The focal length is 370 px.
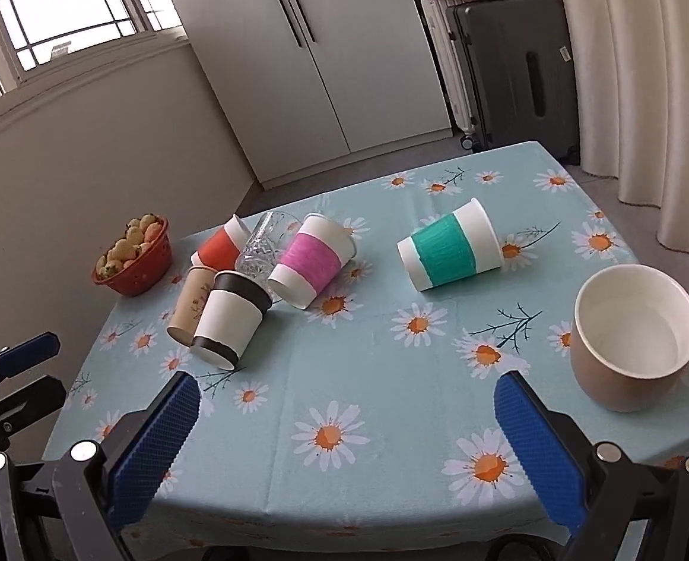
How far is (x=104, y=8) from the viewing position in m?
0.874

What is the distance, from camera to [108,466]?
62 millimetres

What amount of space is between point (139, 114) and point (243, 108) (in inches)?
23.92

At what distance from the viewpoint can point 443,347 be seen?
31.0 cm

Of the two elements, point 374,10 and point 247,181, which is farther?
point 247,181

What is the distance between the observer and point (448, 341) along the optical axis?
313mm

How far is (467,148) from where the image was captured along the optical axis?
1439 mm

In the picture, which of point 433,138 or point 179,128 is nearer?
point 179,128

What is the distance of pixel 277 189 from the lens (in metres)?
1.809

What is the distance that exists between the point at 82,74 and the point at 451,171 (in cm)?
109.8

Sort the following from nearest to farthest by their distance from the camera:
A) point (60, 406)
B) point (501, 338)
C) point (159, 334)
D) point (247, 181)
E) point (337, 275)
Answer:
point (60, 406) < point (501, 338) < point (337, 275) < point (159, 334) < point (247, 181)

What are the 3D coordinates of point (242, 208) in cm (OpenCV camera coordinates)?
(-48.5, -33.9, 166.6)

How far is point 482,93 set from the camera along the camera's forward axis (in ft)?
3.396

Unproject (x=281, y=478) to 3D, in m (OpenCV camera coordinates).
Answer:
(-0.052, 0.163, 0.267)

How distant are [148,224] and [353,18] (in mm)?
1246

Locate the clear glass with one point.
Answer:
(265, 243)

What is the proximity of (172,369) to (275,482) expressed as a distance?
22.4 centimetres

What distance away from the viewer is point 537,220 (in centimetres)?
38.0
